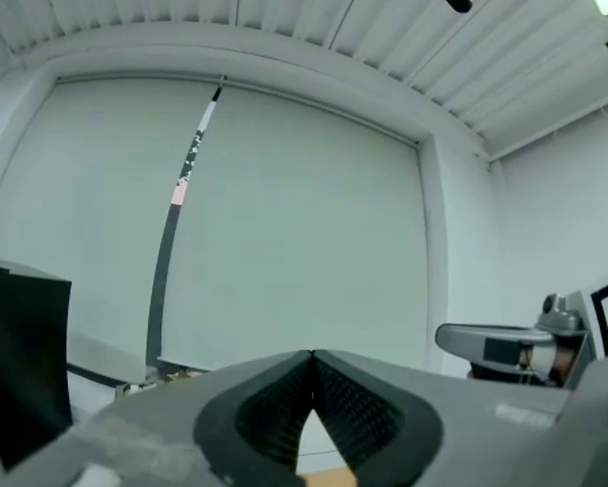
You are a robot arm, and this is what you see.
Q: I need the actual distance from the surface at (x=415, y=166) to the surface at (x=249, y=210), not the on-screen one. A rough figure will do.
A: approx. 1.4 m
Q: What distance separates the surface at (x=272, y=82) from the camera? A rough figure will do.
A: approx. 1.2 m
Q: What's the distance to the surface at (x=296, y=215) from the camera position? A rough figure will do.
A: approx. 1.2 m
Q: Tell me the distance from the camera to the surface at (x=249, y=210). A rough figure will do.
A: approx. 1.1 m
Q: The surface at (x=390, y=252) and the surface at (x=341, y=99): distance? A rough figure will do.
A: approx. 1.2 m
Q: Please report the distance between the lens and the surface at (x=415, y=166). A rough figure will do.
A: approx. 1.5 m
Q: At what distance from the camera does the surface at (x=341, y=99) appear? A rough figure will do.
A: approx. 1.3 m
